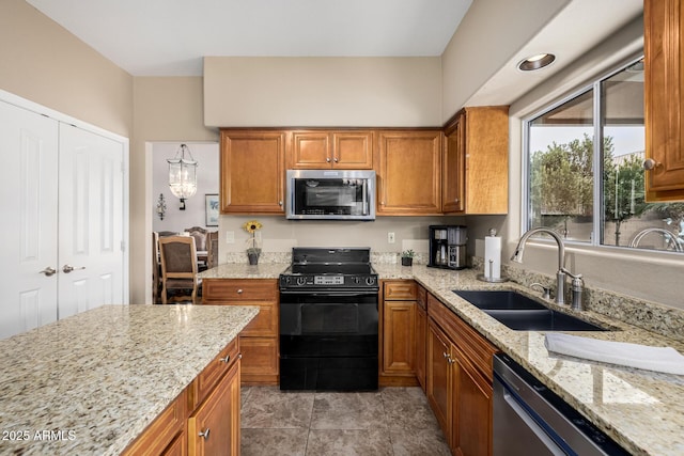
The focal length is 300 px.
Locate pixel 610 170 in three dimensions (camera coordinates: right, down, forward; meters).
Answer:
(1.32, -0.28, 1.48)

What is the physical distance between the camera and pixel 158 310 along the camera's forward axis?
1403 mm

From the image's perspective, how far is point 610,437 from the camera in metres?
0.65

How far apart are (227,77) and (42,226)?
72.7 inches

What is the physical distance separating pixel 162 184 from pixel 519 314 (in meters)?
7.02

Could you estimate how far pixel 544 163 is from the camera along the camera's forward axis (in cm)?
200

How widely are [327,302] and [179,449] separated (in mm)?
1537

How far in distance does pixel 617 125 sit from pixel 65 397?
2279 mm

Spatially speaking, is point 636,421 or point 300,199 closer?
point 636,421

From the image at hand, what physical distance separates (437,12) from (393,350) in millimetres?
2549

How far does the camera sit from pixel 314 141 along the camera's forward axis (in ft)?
9.02

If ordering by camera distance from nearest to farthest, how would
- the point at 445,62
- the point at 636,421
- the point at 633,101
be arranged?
the point at 636,421
the point at 633,101
the point at 445,62

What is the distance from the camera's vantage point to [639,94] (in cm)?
133

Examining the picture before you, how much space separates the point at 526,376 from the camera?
3.17 ft

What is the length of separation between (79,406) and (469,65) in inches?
99.9

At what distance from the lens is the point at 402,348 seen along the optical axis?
7.98 ft

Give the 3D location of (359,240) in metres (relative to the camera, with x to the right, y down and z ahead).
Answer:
(0.18, 0.13, 3.05)

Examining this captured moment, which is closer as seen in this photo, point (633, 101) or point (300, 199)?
point (633, 101)

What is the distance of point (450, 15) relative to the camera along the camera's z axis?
2.18 meters

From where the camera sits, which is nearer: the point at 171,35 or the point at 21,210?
the point at 21,210

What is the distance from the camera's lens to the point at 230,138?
276cm

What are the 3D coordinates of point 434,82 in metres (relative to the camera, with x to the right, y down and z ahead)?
(0.83, -1.31, 2.72)

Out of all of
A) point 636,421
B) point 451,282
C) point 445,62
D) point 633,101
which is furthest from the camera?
point 445,62
